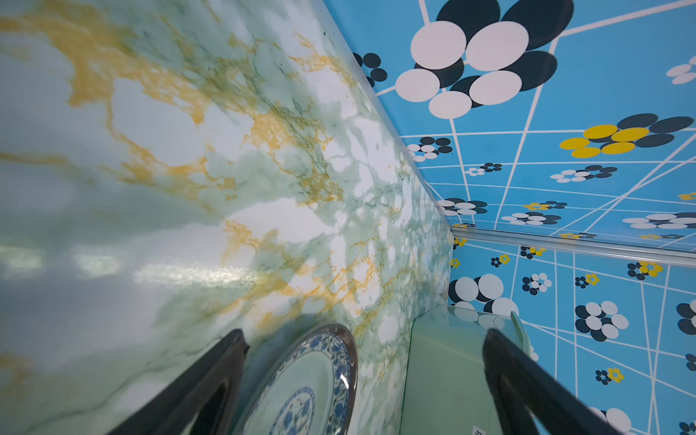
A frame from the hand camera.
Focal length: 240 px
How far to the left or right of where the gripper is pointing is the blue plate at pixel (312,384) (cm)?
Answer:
For the blue plate at pixel (312,384): 4.2 centimetres to the left.
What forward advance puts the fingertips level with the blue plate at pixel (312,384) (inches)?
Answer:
2.4 inches more.
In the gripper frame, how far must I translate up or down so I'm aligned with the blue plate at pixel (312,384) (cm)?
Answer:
In the gripper's frame, the vertical correction needed to align with the blue plate at pixel (312,384) is 14.0 centimetres down.
